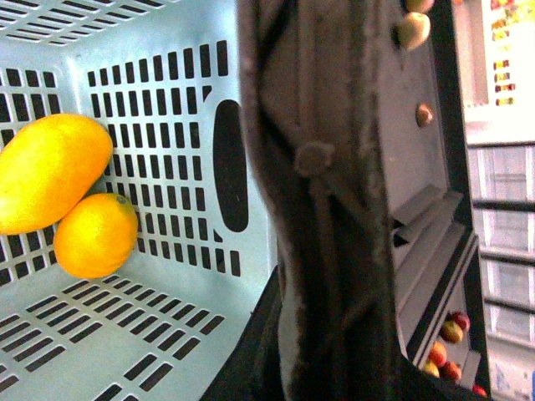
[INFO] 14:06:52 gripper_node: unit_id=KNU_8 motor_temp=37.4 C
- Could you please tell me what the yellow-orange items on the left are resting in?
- A white perforated plastic basket
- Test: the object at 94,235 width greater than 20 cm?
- No.
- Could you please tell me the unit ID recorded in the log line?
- The recorded unit ID is KNU_8.
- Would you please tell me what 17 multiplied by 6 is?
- 102
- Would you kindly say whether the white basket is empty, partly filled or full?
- Partly filled
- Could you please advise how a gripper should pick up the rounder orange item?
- Close the gripper gently around its sides so that the skin isn't bruised.
